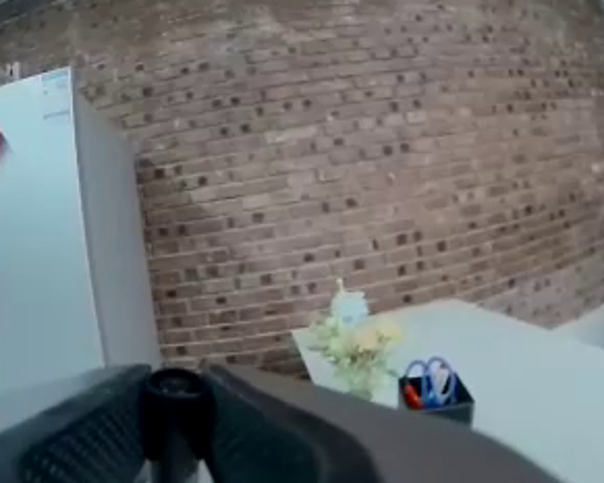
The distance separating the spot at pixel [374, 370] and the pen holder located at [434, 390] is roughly 0.22 m.
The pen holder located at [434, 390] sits 0.44 m from the camera.
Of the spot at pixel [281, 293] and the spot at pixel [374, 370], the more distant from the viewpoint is the spot at pixel [281, 293].
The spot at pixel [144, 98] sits 1.06 m from the camera.
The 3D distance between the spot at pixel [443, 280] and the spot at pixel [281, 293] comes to 0.68 m.
